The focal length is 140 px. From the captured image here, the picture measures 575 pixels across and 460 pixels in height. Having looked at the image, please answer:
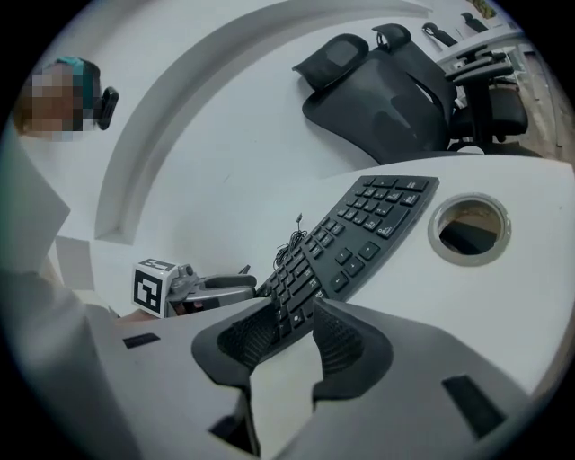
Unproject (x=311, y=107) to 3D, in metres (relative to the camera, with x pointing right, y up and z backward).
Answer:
(0.085, 0.485, -0.426)

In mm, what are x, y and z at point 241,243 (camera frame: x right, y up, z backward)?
(-212, -57, -572)

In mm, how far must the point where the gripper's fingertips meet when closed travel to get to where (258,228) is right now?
481

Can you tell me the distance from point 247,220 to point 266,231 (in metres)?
0.09

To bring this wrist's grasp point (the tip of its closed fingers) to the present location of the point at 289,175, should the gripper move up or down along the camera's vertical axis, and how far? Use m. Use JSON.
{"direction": "up", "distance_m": 0.274}

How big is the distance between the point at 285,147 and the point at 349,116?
289mm

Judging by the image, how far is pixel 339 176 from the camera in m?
0.38

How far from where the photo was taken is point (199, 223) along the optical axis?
0.52m

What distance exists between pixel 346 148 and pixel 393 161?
0.21 metres

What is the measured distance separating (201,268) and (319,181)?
0.67m

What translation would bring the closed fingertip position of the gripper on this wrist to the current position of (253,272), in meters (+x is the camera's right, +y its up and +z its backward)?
(-0.143, -0.124, -0.435)

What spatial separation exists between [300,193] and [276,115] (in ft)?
1.12

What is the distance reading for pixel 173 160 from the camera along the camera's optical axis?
1.420 ft

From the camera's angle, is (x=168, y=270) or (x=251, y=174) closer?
(x=168, y=270)

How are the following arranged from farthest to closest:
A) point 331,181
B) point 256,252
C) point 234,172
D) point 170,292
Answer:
point 256,252, point 234,172, point 331,181, point 170,292

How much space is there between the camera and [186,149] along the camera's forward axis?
17.01 inches

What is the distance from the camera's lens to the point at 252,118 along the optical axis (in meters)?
0.44

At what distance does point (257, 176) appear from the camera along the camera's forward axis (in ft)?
1.68

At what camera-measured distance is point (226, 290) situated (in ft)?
0.61

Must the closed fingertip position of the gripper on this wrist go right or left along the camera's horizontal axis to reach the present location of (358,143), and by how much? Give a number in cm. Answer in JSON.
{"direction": "right", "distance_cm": 27.5}

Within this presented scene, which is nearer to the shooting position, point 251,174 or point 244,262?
point 251,174

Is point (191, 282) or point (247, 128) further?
point (247, 128)

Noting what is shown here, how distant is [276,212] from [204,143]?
417 mm

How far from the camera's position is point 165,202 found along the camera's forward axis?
0.47m

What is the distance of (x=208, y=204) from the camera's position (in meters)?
0.51

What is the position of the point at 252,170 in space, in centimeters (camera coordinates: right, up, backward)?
(-14.9, 23.7, -50.1)

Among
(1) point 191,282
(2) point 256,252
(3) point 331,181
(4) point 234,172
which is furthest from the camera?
(2) point 256,252
